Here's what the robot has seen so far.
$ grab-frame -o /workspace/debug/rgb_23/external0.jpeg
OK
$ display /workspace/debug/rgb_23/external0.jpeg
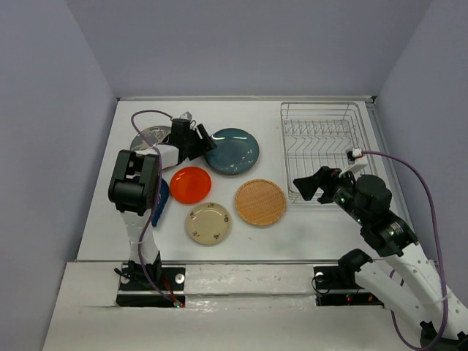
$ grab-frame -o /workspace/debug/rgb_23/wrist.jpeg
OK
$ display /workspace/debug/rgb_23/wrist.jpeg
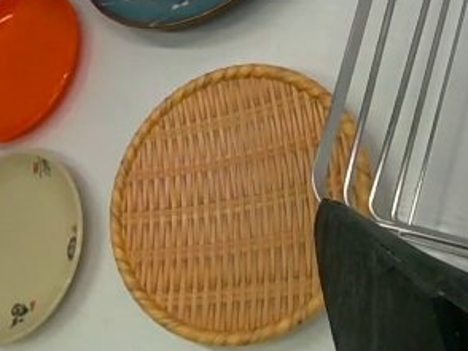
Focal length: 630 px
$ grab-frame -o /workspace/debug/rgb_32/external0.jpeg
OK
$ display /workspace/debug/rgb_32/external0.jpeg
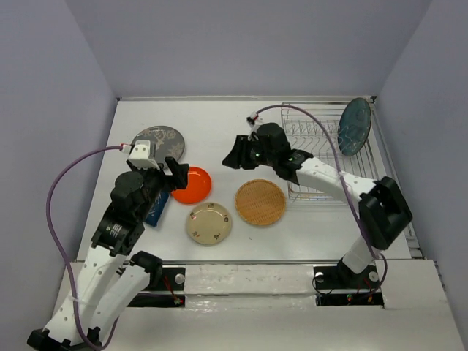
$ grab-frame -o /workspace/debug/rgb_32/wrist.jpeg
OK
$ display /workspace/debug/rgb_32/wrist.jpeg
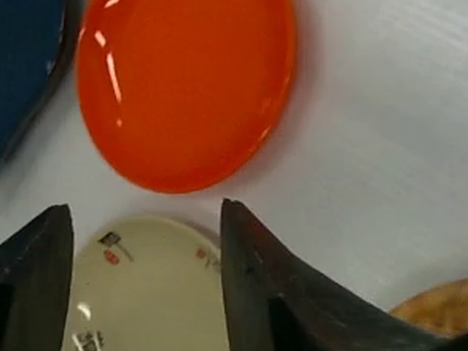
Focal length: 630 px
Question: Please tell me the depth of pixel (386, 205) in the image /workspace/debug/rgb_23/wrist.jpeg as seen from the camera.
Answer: 14.6 inches

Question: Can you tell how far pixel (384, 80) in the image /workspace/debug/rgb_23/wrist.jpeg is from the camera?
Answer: 15.4 inches

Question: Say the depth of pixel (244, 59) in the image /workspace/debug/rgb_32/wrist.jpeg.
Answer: 13.0 inches

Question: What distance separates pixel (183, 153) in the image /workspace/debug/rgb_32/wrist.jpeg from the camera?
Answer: 13.8 inches

